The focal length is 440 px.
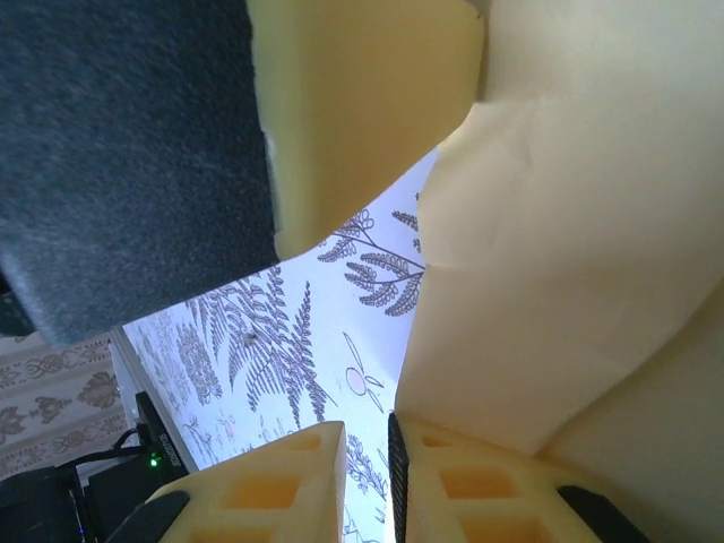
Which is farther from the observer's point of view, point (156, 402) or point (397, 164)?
point (156, 402)

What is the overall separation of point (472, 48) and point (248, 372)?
0.158 metres

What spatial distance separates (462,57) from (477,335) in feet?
0.148

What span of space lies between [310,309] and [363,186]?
0.079 m

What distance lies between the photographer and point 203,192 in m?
0.046

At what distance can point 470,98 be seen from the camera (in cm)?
6.8

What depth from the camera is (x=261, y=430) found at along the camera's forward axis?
0.625ft

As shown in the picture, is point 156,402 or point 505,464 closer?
point 505,464

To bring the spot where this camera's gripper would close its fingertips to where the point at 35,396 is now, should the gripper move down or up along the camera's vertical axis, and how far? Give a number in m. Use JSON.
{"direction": "down", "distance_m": 0.140}

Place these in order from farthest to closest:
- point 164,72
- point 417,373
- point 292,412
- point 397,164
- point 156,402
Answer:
1. point 156,402
2. point 292,412
3. point 417,373
4. point 397,164
5. point 164,72

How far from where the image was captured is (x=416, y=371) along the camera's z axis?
0.304ft

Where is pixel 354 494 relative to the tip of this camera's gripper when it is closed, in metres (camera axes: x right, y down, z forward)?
(-0.005, 0.033, 0.042)

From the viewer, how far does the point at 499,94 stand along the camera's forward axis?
0.218 feet

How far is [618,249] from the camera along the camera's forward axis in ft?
0.190

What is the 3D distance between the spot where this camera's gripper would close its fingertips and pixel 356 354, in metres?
0.026

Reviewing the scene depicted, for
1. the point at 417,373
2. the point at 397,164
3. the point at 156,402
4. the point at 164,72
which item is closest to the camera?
the point at 164,72

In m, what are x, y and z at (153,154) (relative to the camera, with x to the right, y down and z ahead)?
(-0.021, -0.011, 0.043)

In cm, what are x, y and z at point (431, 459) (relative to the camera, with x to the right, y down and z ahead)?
(1.1, 3.0, 7.1)

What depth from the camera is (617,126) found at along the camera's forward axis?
5.5 centimetres

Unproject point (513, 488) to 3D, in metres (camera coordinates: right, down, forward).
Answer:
(0.022, 0.032, 0.065)

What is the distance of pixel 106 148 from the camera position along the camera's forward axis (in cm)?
4.2

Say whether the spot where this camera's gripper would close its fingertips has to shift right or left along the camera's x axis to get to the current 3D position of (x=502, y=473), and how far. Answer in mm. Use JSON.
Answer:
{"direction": "right", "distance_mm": 20}

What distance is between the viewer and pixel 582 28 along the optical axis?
55 millimetres

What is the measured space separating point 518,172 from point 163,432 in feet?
1.437

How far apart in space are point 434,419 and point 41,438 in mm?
760

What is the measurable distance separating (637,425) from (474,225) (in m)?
0.038

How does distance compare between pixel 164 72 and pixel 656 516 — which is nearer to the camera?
pixel 164 72
